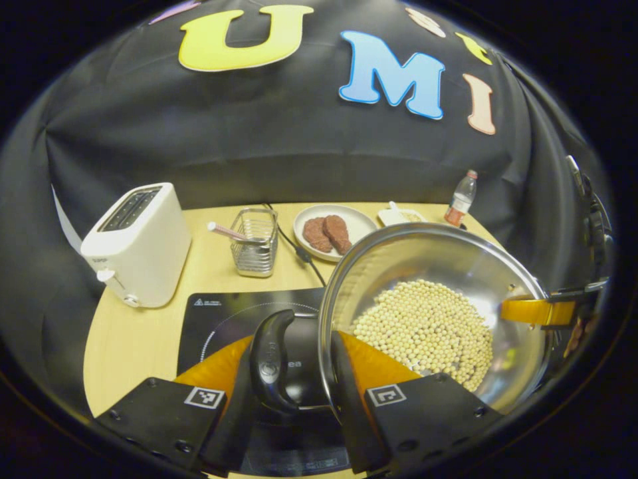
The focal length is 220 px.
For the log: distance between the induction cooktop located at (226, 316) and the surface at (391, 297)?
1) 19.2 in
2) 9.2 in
2
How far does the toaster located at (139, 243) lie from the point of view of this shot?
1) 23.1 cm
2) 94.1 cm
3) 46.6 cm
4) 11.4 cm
1
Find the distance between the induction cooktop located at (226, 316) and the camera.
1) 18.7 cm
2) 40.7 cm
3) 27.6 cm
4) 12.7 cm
3
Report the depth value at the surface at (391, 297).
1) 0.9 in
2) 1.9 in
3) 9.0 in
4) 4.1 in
3
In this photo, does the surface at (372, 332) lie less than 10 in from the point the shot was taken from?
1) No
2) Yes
2
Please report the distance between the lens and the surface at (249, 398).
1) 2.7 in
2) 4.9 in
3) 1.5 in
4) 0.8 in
1
